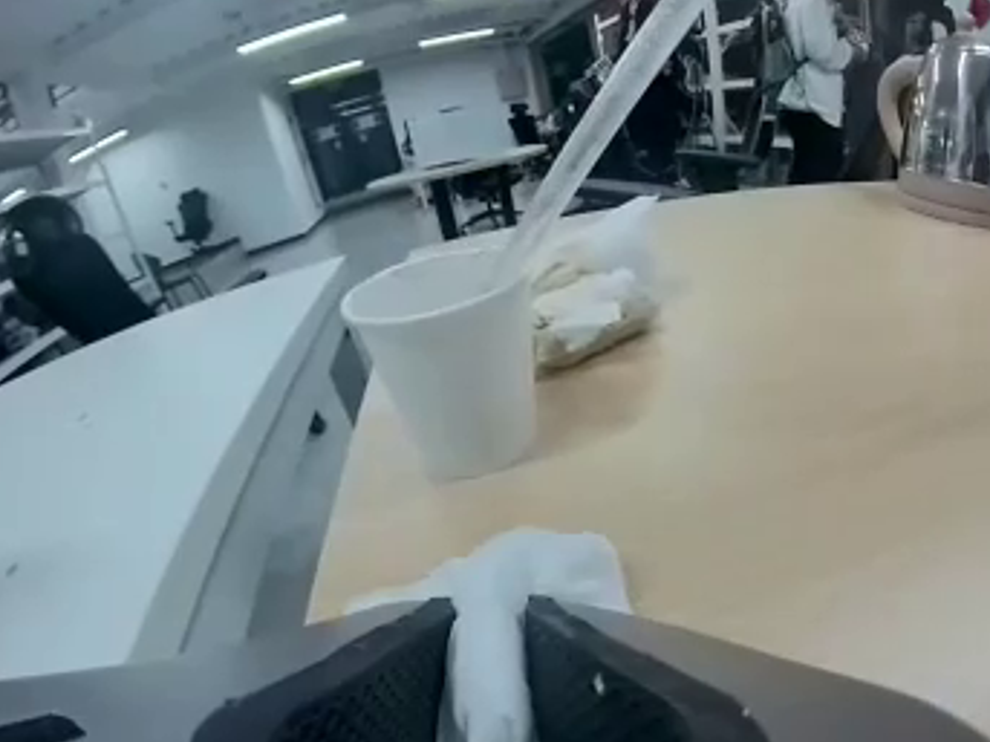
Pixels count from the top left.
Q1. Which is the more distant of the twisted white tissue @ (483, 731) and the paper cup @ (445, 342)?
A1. paper cup

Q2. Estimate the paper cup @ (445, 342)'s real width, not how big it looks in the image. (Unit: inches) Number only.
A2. 2.2

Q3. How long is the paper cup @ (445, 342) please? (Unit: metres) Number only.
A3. 0.090

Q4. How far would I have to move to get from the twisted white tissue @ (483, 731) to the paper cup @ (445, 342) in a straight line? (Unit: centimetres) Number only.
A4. 10.7

